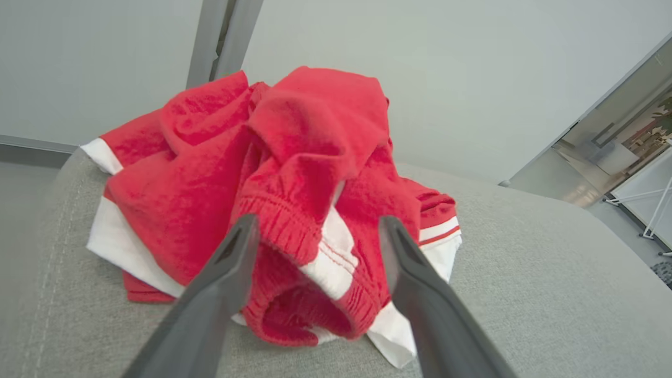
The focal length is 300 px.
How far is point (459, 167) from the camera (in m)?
0.845
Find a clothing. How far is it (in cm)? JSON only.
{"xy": [275, 152], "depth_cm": 14.8}
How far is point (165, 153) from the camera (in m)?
0.195
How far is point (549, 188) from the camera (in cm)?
208.0
